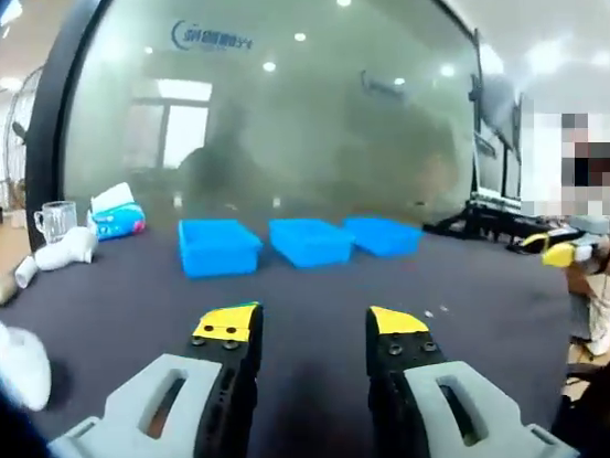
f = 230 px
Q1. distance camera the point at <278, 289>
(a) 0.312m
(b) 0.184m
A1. a

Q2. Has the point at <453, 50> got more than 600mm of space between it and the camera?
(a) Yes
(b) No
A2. a

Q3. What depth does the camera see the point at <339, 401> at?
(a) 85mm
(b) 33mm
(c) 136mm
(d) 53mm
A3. c

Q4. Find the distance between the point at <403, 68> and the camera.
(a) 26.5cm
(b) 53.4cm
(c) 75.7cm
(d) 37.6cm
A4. c

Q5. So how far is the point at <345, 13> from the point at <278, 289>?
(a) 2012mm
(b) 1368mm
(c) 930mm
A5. c

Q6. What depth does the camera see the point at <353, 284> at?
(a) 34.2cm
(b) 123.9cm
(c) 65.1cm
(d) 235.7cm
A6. a

